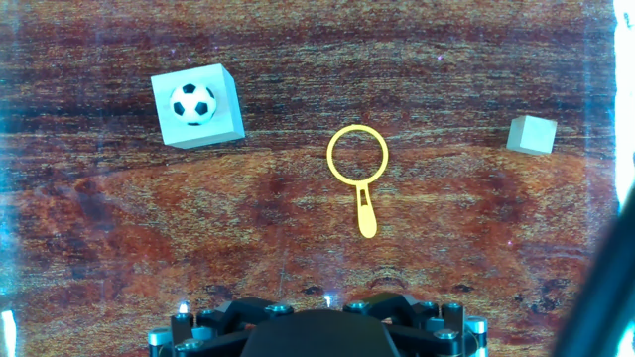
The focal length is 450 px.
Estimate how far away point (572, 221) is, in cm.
44.6
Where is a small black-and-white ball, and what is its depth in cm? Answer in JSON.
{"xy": [192, 100], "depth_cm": 34.6}
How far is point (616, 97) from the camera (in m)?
0.444
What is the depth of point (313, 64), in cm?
44.0
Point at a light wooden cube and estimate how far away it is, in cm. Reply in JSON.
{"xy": [532, 130], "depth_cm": 41.2}
